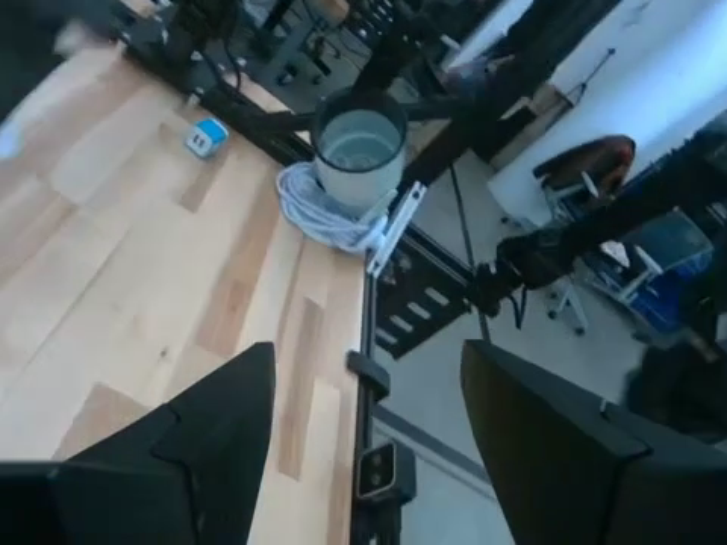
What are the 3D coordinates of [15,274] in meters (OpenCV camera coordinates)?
(-0.254, 0.002, 0.339)

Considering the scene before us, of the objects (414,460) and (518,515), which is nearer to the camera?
(518,515)

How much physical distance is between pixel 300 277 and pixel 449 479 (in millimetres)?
1666

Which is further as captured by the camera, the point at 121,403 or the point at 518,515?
the point at 121,403

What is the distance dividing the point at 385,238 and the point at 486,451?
597 mm

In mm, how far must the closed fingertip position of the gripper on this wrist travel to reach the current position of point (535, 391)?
39

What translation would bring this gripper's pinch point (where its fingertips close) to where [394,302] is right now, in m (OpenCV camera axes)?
(0.050, 0.031, 0.748)

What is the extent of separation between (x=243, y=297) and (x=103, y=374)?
0.17 meters

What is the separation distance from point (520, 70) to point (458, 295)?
36.6 cm

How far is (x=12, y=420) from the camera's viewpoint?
282 mm

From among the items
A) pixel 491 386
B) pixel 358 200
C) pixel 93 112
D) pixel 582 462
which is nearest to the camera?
pixel 582 462

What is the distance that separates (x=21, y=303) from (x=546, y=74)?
634 millimetres

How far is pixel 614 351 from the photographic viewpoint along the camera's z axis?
182.08 inches

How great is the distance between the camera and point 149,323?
0.39m

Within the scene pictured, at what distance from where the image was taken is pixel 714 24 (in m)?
4.61

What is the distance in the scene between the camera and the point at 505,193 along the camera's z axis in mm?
5382

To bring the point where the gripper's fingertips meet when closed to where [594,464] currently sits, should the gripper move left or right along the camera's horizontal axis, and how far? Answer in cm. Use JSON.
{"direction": "right", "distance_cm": 2.7}

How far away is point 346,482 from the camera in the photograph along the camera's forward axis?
43.0 centimetres

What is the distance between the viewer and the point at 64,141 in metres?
0.45

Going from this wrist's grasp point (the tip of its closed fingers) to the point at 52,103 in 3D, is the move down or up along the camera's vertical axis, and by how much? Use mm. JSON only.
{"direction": "up", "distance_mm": 190}

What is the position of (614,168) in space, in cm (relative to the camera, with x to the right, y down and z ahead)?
(245.3, -101.9, 498.0)

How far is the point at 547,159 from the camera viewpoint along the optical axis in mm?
5180

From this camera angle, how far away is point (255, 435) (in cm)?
8.4

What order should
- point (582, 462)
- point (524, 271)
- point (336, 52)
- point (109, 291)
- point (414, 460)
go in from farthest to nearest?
point (336, 52) > point (524, 271) > point (414, 460) > point (109, 291) > point (582, 462)

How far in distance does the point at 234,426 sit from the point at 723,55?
6006mm

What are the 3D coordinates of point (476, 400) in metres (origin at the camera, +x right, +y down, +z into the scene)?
(0.022, 0.026, 0.099)

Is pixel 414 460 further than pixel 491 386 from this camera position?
Yes
